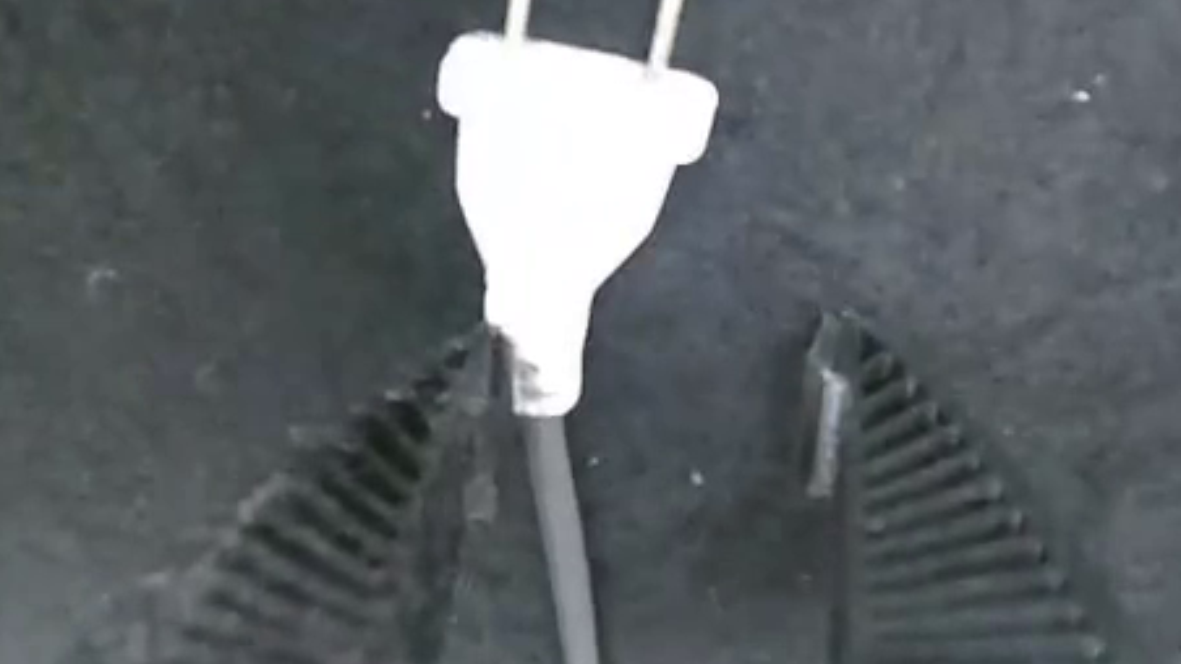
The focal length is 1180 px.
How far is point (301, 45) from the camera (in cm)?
11.2
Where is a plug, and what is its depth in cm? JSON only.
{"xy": [576, 137], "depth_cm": 11.0}
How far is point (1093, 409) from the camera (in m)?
0.13
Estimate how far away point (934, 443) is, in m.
0.11
